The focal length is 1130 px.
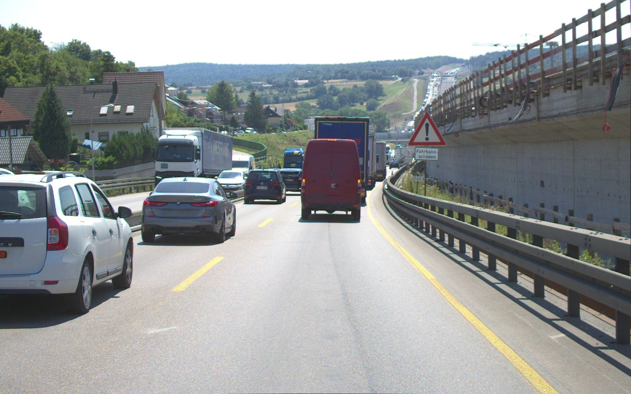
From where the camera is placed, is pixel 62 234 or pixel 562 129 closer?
pixel 62 234

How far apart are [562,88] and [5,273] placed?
2140cm

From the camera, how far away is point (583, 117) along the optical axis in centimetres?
2793

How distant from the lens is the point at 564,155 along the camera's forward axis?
35.4 metres

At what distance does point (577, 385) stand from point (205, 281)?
27.5ft

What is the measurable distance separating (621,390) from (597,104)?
748 inches

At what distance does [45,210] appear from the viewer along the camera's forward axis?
1103 cm

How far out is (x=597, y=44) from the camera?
25.1m

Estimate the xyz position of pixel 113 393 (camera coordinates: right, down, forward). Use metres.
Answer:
(-1.41, 1.40, 7.93)

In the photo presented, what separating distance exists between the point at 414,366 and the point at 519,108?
2964 centimetres

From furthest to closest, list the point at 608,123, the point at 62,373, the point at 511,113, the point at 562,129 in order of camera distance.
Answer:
the point at 511,113 → the point at 562,129 → the point at 608,123 → the point at 62,373

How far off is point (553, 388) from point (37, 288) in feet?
17.1

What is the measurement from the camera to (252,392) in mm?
7886

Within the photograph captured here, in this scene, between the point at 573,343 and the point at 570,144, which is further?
the point at 570,144

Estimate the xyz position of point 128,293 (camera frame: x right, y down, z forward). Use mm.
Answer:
(-2337, 1263, 14200)

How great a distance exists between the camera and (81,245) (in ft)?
38.1

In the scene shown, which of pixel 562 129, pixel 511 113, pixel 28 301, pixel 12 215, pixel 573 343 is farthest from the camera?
pixel 511 113

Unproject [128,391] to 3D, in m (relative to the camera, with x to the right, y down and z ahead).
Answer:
(-1.29, 1.36, 7.80)

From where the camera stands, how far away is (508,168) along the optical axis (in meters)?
48.0

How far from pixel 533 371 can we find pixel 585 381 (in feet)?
1.59

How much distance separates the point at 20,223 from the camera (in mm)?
10914

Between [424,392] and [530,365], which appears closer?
[424,392]

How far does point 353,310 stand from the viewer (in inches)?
495
